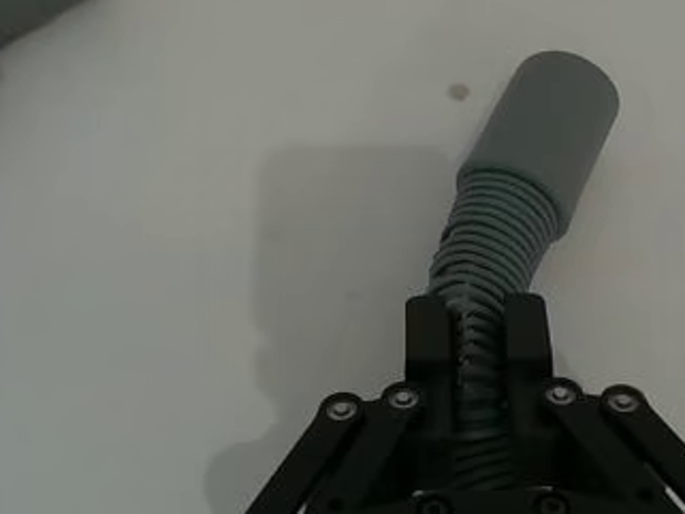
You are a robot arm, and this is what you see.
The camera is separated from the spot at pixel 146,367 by 17.9 cm.
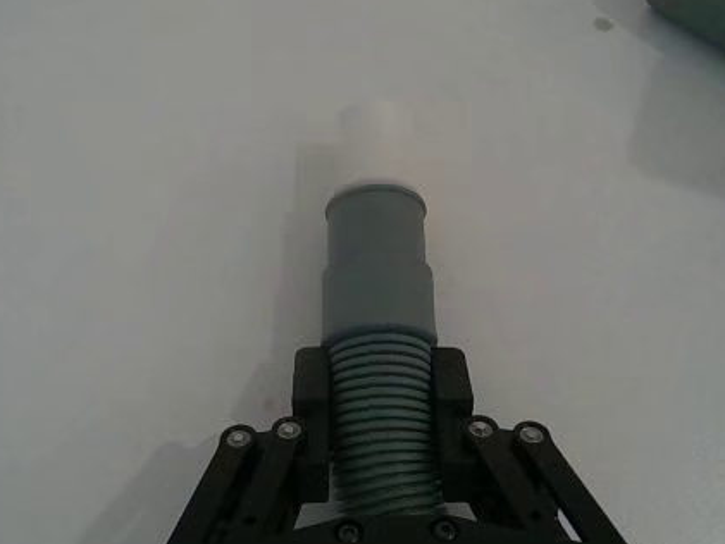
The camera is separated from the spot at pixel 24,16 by 16.3 cm.
